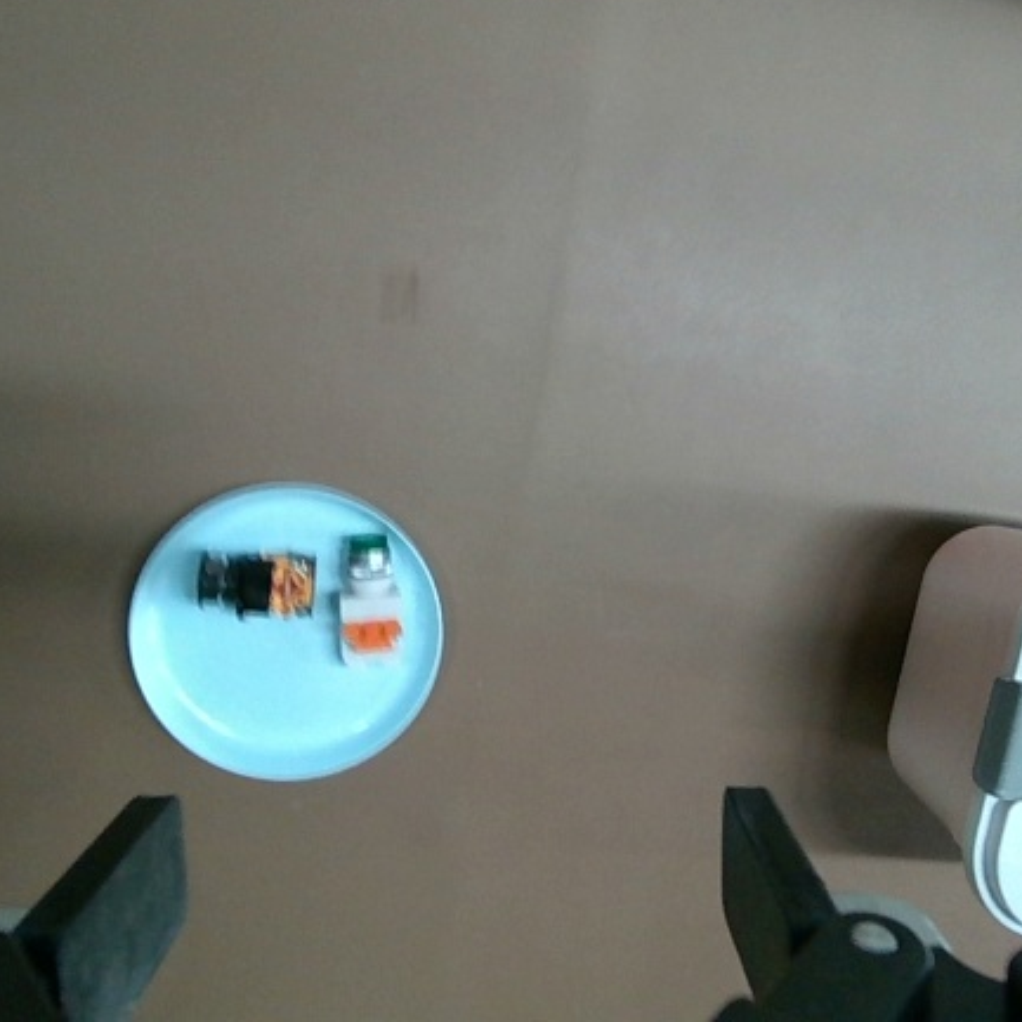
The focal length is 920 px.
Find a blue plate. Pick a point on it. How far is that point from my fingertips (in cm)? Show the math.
Where the fingertips would meet: at (460, 811), depth ≈ 16.4 cm
Blue plate: at (256, 692), depth ≈ 56.4 cm
Forward = object depth − fingertip depth = 56.4 − 16.4 = 40.0 cm
Right of the fingertips ≈ -15.2 cm
Down from the fingertips ≈ 7.8 cm
Distance = √(forward² + right² + down²) = √(40.0² + (-15.2)² + 7.8²) = 43.5 cm
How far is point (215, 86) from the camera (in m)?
0.511
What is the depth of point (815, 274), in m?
0.585
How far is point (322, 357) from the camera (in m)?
0.544
